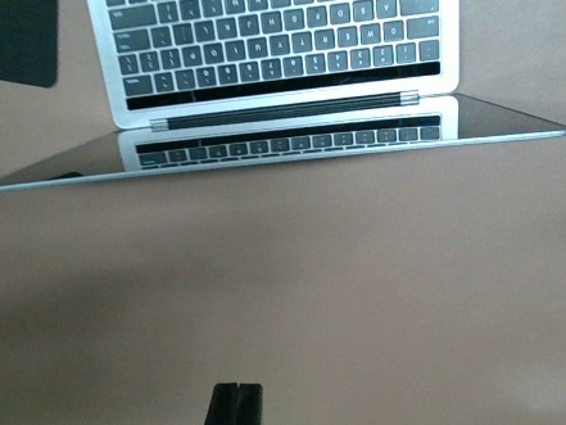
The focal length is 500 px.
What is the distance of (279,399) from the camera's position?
540 mm

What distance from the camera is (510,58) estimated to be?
0.421 meters

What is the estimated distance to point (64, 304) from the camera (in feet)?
1.685

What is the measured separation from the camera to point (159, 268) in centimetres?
49.6

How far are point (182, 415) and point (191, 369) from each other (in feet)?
0.211

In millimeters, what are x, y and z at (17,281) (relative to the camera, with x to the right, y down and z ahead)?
(-278, 73, 508)

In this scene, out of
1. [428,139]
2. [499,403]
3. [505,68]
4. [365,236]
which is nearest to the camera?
[428,139]

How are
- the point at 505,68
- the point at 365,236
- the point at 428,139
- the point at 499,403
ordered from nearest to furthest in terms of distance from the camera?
the point at 428,139
the point at 505,68
the point at 365,236
the point at 499,403

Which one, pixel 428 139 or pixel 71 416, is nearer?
pixel 428 139

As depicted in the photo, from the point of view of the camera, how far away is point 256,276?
49.4 centimetres

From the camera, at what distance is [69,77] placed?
44.0cm

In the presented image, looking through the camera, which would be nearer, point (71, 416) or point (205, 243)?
point (205, 243)

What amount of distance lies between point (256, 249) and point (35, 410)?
333mm

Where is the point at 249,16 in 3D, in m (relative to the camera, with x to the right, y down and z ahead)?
(-0.028, -0.162, 0.413)

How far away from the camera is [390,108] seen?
428 millimetres

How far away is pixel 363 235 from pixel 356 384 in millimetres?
171

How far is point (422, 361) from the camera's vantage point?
51.7 centimetres

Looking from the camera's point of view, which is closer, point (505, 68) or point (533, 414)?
point (505, 68)

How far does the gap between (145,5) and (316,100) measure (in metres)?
0.163

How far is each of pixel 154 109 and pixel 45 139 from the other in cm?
11.1

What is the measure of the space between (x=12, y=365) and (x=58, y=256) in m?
0.154

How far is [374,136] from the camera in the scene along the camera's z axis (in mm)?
341

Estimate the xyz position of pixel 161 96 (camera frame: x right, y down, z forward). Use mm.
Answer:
(-108, -101, 438)
